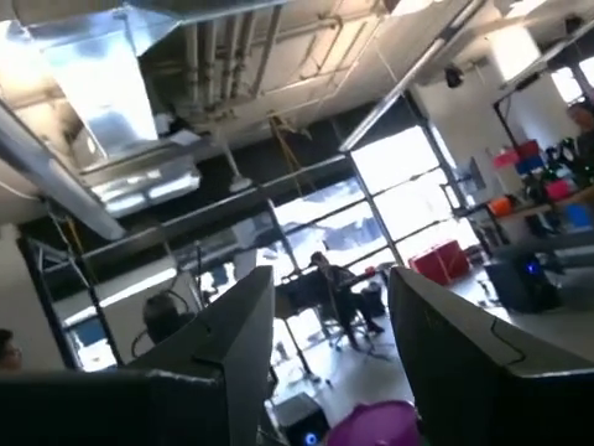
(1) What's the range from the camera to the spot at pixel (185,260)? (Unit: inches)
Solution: It's roughly 179.8 in from the lens.
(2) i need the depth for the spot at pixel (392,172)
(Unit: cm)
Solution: The spot at pixel (392,172) sits about 500.8 cm away.
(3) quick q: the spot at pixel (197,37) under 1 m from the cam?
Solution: No
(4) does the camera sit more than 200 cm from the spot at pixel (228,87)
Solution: Yes
